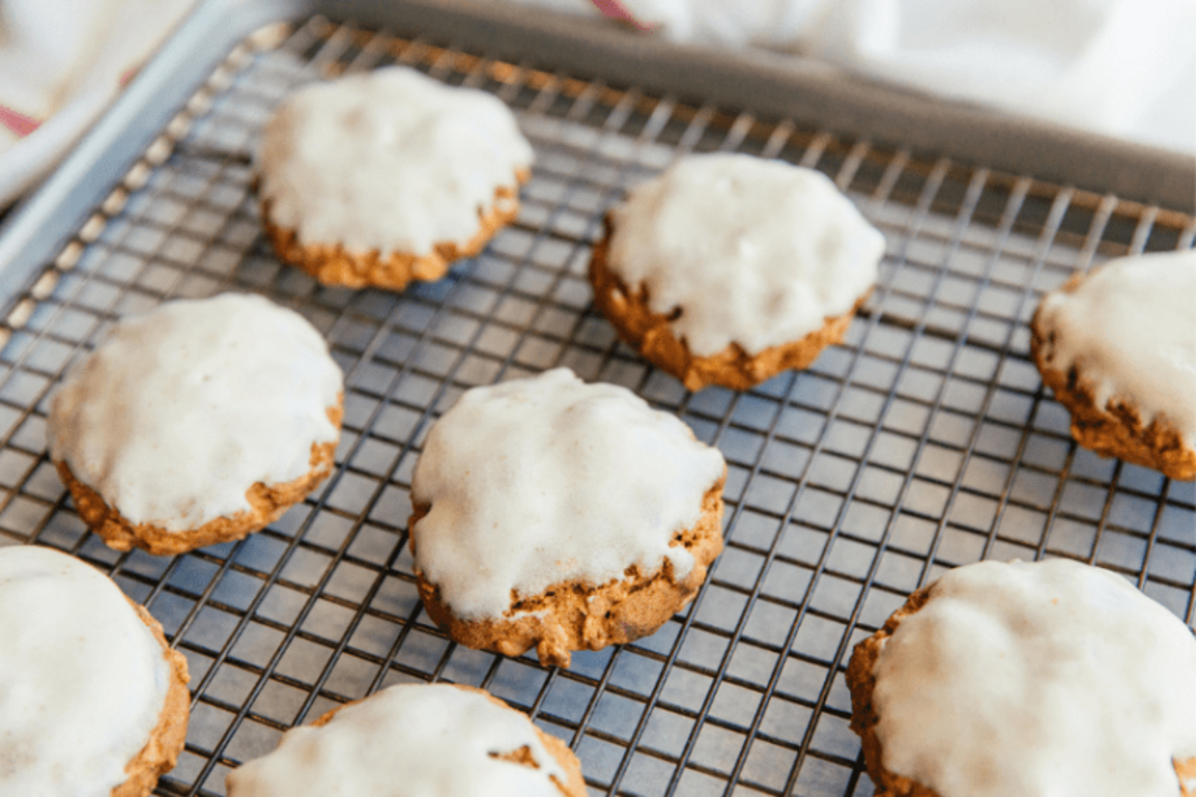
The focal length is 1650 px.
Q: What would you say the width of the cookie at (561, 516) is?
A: Approx. 7.0cm
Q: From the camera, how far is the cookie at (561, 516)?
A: Approx. 37.0cm
